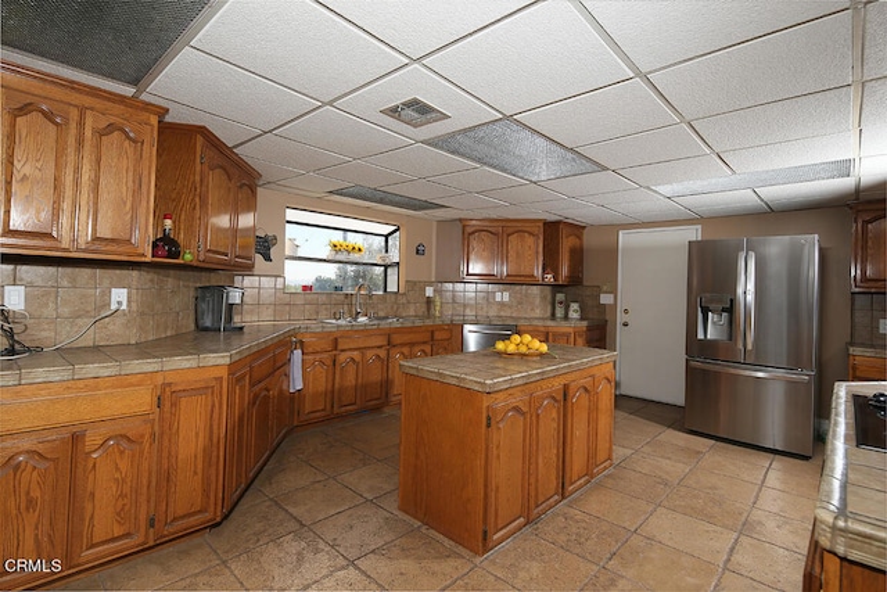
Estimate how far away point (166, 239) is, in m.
2.371
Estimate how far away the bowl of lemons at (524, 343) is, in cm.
267.0
